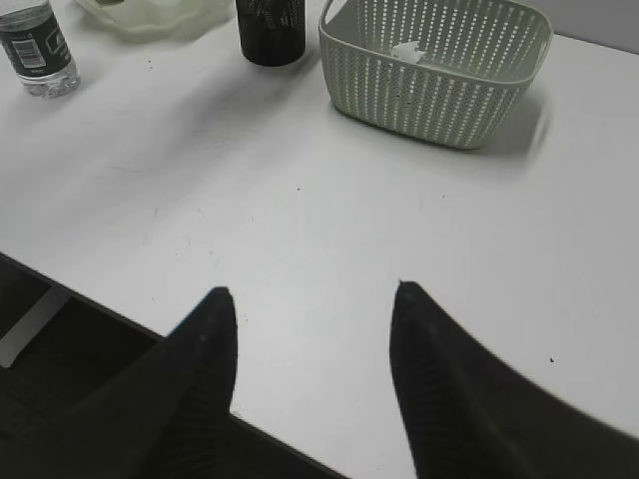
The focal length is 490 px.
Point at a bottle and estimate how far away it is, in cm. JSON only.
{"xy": [35, 45], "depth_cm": 47.7}
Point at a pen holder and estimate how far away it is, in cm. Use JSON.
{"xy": [271, 29], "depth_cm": 54.0}
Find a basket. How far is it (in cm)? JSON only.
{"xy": [438, 94], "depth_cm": 43.2}
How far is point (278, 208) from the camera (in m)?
0.434
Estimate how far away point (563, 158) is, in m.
0.478
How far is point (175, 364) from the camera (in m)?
0.083
